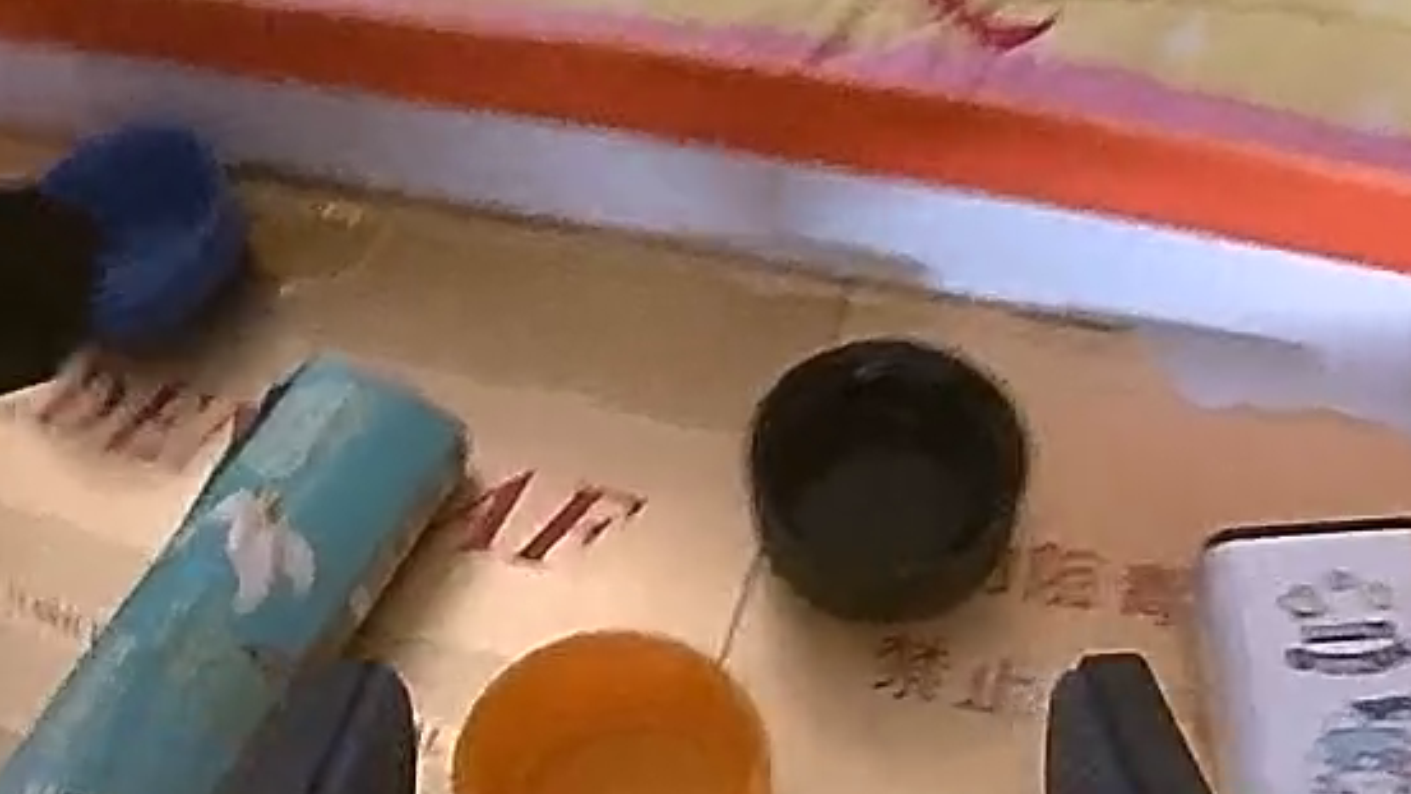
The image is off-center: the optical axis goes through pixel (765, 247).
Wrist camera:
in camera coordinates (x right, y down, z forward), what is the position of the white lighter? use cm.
(5.9, 4.3, 13.8)
